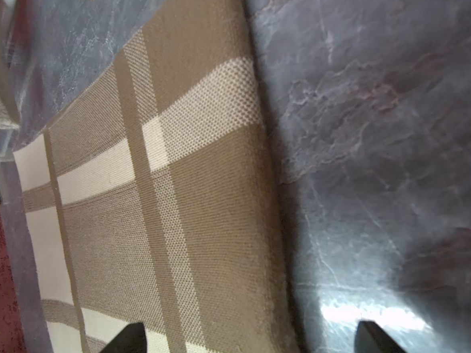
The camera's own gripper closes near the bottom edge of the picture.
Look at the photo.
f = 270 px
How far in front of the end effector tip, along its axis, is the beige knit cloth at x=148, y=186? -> 113 mm
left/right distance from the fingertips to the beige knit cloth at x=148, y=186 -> 73 mm left
